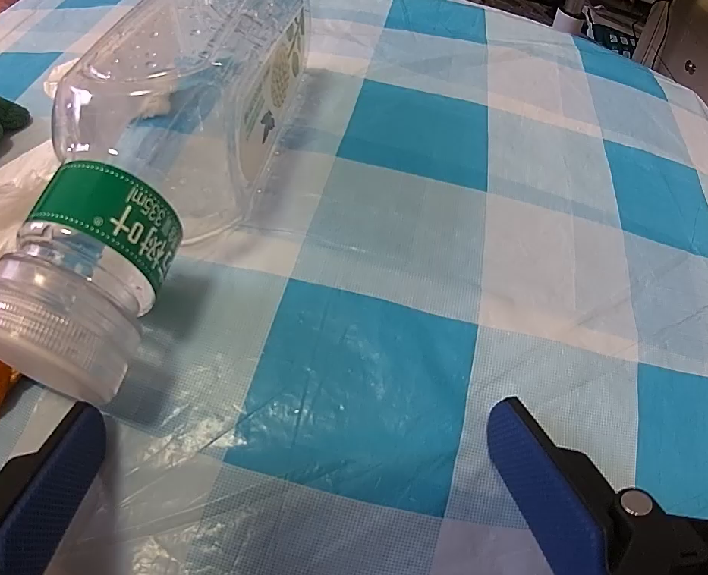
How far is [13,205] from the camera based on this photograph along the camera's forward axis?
119 mm

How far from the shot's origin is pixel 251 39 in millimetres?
117

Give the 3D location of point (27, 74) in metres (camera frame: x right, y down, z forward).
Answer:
(-0.172, -0.116, 0.185)

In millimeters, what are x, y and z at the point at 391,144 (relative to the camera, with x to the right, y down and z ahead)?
(15, -53, 167)

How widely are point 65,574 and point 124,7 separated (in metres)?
0.293

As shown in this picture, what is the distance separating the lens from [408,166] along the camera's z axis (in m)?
0.162

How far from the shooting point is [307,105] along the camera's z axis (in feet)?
0.580

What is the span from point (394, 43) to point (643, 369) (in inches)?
7.24

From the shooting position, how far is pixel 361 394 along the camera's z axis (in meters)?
0.116

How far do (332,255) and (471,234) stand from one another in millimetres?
46

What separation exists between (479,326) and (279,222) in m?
0.069

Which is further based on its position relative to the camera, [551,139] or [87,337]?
[551,139]

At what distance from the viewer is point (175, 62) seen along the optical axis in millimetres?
103

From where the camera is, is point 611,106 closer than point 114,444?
No

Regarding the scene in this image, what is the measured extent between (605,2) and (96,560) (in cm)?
139.7

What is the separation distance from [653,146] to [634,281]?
9.4cm

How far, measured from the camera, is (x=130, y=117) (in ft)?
0.318

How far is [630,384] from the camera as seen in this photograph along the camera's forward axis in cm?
12.3

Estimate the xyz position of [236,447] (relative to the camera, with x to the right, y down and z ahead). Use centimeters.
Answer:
(-2.8, 3.9, 10.6)

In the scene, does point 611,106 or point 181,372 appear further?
point 611,106

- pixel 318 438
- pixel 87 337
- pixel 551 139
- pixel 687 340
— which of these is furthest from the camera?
pixel 551 139

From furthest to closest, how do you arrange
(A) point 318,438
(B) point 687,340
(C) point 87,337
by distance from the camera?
(B) point 687,340 > (A) point 318,438 > (C) point 87,337

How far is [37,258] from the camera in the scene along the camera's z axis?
0.085 meters
